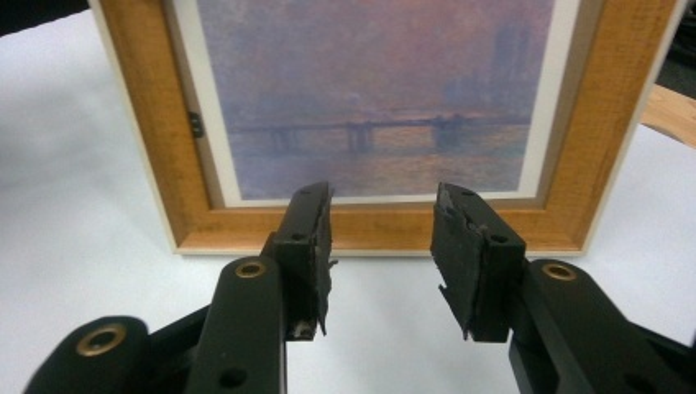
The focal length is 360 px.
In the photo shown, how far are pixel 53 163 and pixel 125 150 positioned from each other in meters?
0.056

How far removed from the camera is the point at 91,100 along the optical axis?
330 mm

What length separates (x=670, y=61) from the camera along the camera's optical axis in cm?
138.4

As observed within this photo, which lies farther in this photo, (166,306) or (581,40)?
(166,306)

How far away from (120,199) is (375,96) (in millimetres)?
204

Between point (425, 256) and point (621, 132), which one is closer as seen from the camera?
point (621, 132)

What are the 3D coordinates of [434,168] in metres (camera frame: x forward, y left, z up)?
(0.191, -0.046, 0.015)

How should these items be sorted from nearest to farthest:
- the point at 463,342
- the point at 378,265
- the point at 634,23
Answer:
the point at 634,23 → the point at 463,342 → the point at 378,265

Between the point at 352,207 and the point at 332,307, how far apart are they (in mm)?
59

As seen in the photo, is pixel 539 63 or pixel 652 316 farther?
pixel 652 316

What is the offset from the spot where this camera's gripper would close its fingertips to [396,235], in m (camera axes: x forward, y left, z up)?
(0.099, -0.020, -0.017)

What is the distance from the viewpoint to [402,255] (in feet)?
0.714

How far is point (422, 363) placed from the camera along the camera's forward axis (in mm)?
185

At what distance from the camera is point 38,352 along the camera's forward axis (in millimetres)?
196

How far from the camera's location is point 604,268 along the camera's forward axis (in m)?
0.214

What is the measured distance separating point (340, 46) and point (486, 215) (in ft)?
0.374

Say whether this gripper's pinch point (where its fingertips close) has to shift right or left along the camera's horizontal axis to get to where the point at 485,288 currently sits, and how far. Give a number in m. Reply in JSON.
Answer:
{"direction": "right", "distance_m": 0.020}

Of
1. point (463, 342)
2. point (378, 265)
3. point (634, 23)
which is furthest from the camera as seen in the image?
point (378, 265)

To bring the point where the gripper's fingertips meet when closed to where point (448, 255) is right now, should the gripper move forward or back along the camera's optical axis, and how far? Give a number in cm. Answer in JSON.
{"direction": "back", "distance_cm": 1.9}

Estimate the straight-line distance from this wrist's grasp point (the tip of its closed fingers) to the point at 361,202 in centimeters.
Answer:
9.1

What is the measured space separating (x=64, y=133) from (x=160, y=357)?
12.98 inches

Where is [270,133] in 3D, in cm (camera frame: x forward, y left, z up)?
(18.8, 4.1, 3.3)

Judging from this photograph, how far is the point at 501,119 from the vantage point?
0.177m

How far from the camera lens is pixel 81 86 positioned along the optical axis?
13.56 inches

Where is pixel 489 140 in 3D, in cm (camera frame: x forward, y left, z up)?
(18.2, -7.3, 2.9)

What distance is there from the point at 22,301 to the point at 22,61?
0.298 meters

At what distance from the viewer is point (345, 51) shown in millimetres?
165
